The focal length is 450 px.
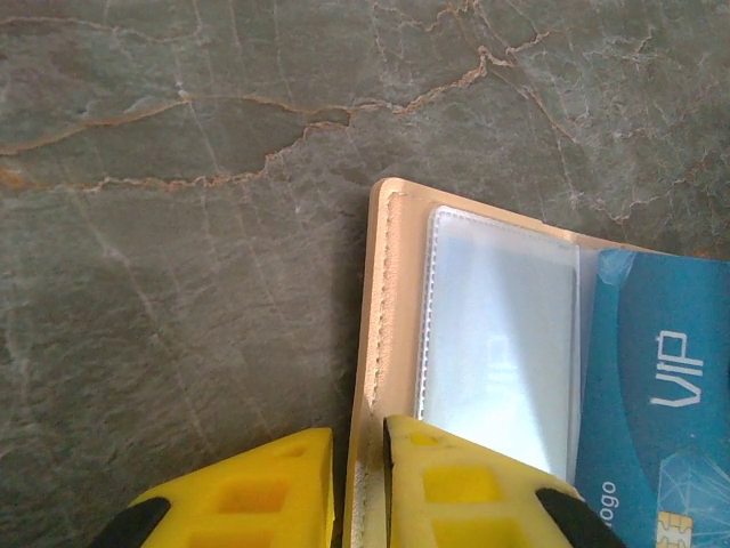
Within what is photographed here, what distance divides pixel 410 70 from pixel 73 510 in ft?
0.39

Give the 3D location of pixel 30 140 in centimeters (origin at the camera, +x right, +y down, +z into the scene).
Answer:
(-5.5, -2.2, 7.4)

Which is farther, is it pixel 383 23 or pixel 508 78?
pixel 508 78

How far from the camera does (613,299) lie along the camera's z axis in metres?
0.13

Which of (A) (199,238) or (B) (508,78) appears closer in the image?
(A) (199,238)

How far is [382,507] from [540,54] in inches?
5.60

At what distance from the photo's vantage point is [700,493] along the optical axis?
0.11m

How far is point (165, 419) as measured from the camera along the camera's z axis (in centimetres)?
8.0

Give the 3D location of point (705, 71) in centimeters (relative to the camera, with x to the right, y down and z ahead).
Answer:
(16.1, -9.5, 20.7)

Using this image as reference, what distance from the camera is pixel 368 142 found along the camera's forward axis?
0.11 m

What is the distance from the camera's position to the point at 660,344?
0.12 m

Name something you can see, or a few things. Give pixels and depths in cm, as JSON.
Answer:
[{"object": "blue credit card", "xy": [656, 388], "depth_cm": 11.7}]

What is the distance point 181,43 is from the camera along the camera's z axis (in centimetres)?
8.8

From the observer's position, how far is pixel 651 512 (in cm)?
11.3

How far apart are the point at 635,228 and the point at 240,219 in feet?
0.47

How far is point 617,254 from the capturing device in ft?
0.42

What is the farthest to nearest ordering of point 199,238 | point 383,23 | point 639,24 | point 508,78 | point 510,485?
point 639,24 > point 508,78 > point 383,23 > point 199,238 > point 510,485

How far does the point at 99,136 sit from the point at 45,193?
1.4cm
